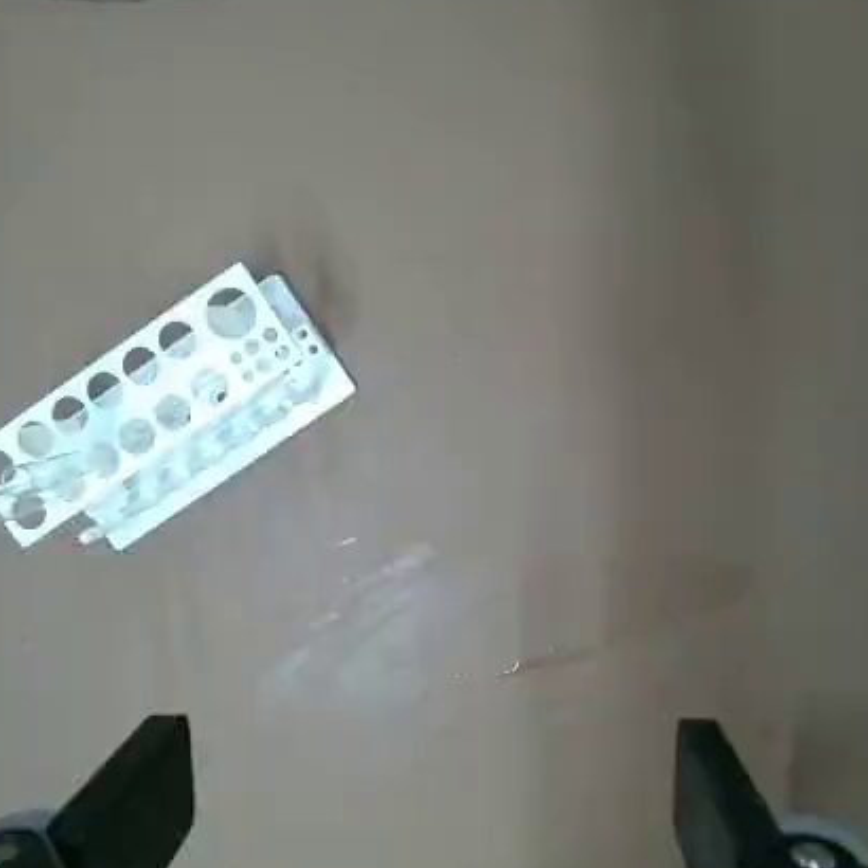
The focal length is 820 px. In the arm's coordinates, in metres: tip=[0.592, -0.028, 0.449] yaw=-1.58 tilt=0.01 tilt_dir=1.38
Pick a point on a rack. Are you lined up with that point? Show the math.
Rack: at (151, 430)
Going straight down, the gripper lands at: (486, 457)
Gap right in the picture ≈ -0.204 m
Gap up in the picture ≈ 0.029 m
Picture right, in the arm's axes = (cos(yaw), sin(yaw)) = (cos(-1.58), sin(-1.58)) = (-0.009, -1.000)
Picture up, in the arm's axes = (-sin(yaw), cos(yaw)) = (1.000, -0.009)
Move = gap right × picture right + gap up × picture up = -0.204 × (-0.009, -1.000) + 0.029 × (1.000, -0.009) = (0.031, 0.204) m
Target = tip + move = (0.592, -0.028) + (0.031, 0.204) = (0.623, 0.176) m
Distance to move = √(0.031² + 0.204²) = 0.206 m
Lined up (within 0.02 m)? 0.206 ≥ 0.02, so no
